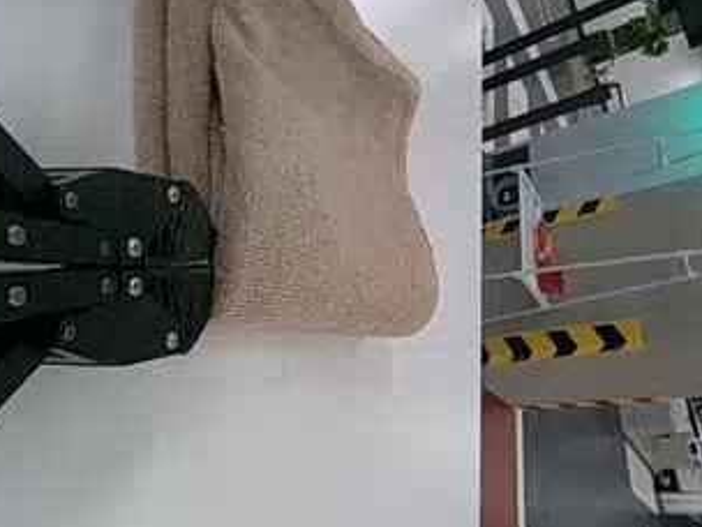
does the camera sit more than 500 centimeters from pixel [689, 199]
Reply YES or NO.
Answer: NO
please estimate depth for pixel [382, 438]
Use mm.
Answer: 323
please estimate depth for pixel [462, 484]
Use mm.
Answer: 395
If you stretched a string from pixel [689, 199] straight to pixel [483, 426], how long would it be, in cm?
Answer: 140.9
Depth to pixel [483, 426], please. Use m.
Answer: 2.481
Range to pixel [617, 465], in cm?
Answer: 499.7
